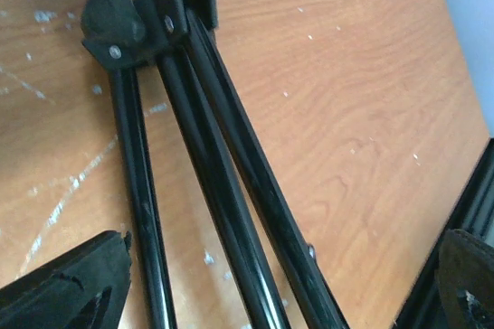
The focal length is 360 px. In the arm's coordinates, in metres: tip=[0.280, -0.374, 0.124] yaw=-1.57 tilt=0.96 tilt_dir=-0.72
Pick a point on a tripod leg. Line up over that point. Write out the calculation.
Tripod leg: pixel (122, 80)
Going straight down, the gripper lands at: (141, 233)
Error right in the picture ≈ -0.015 m
Error up in the picture ≈ 0.071 m
Picture right, in the arm's axes = (cos(yaw), sin(yaw)) = (cos(-1.57), sin(-1.57)) = (0.001, -1.000)
Picture up, in the arm's axes = (-sin(yaw), cos(yaw)) = (1.000, 0.001)
Move = error right × picture right + error up × picture up = -0.015 × (0.001, -1.000) + 0.071 × (1.000, 0.001) = (0.071, 0.015) m
Target = tip + move = (0.280, -0.374) + (0.071, 0.015) = (0.351, -0.359) m
Length of the move = √(0.071² + 0.015²) = 0.073 m
Lined up to begin with (within 0.02 m)? 0.073 ≥ 0.02, so no
